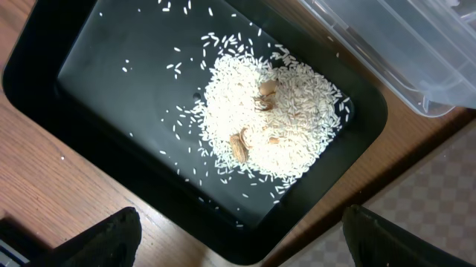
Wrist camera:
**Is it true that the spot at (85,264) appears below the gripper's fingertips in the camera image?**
Yes.

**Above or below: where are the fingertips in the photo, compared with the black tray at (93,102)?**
In the photo, the fingertips are below the black tray at (93,102).

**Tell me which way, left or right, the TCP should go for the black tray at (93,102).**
I'm going with left.

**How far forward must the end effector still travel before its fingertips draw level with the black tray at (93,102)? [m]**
Looks like 0.157 m.

